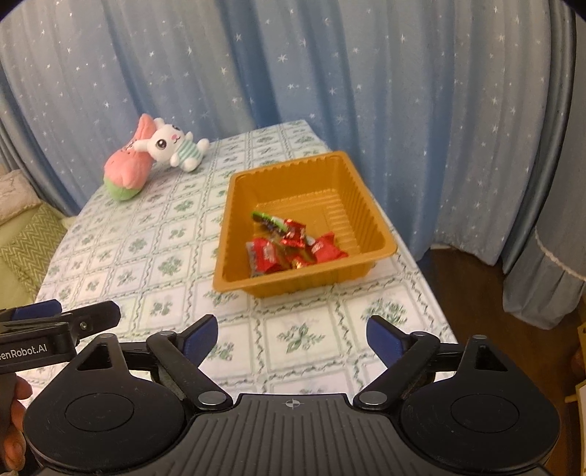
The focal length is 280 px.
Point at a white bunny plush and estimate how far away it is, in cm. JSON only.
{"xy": [169, 144], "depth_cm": 61.2}
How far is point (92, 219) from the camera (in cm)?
63.4
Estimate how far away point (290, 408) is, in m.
0.054
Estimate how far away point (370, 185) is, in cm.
99.2
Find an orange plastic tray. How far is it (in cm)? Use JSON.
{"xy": [322, 192], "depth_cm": 49.1}
